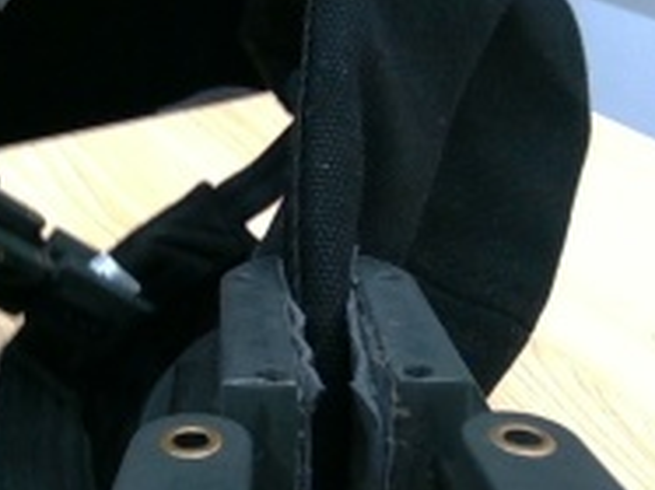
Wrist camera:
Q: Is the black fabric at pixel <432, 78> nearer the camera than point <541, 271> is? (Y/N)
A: Y
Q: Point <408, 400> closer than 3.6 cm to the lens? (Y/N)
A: N
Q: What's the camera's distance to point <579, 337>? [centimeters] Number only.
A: 33.3
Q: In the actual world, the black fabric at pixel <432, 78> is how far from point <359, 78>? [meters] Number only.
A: 0.022
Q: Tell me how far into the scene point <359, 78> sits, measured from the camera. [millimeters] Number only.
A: 109
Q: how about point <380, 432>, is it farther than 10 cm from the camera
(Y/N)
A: N
